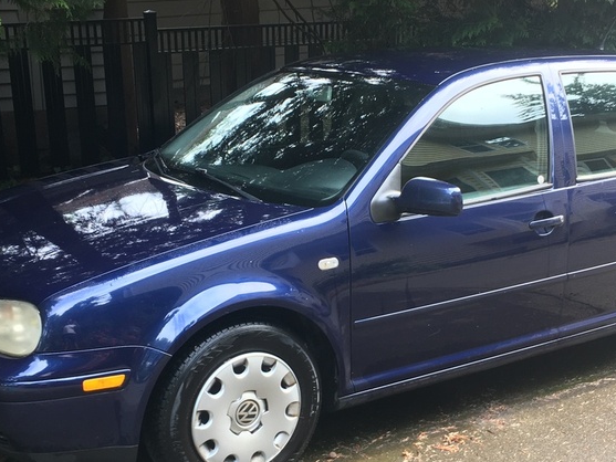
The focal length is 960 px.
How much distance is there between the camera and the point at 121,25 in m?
8.25

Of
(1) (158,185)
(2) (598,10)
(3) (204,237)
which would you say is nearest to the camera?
(3) (204,237)

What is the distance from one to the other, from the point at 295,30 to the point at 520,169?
16.2 ft

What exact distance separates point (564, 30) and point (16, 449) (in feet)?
19.5

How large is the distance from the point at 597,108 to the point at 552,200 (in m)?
0.61

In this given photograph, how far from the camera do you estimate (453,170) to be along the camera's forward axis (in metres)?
4.18

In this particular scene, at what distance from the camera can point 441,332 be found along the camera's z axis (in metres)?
4.17

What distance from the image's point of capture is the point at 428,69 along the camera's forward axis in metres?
4.53

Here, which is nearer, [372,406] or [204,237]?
[204,237]

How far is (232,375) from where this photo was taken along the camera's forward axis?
3.61 meters

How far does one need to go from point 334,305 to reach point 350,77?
4.28 ft

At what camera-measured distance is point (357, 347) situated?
3.94 meters

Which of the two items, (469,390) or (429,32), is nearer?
(469,390)

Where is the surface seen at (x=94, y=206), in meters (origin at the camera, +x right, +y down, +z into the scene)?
(-0.91, -0.10, 4.11)

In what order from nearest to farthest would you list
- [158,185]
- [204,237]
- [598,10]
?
[204,237] → [158,185] → [598,10]

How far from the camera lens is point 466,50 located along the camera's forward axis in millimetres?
5062

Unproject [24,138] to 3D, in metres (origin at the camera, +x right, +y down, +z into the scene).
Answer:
(-2.26, -0.73, 7.76)

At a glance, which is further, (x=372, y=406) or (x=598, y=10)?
(x=598, y=10)

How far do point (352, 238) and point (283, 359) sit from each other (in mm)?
556

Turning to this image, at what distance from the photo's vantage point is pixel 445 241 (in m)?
4.07

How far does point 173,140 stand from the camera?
4949 millimetres

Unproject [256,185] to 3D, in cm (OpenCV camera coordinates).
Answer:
(-23, -20, 419)

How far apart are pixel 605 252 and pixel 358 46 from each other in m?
4.10
